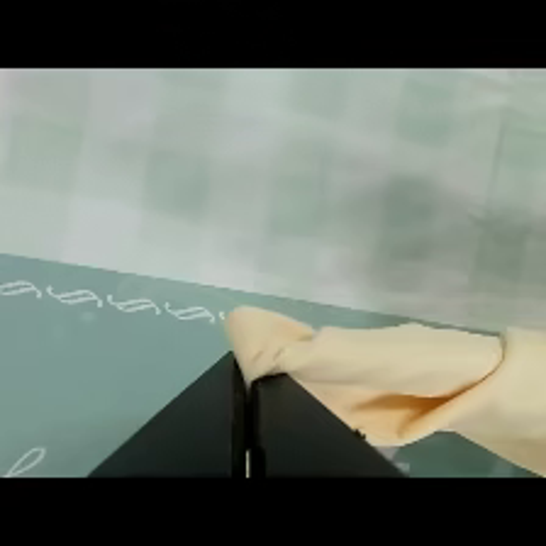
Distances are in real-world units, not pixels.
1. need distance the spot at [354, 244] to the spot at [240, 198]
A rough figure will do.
8 cm
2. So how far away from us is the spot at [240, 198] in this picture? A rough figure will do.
37 cm
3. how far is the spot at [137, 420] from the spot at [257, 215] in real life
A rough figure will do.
15 cm
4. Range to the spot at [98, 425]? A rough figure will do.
35 cm
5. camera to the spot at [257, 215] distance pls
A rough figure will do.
37 cm
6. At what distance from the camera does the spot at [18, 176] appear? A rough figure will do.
33 cm
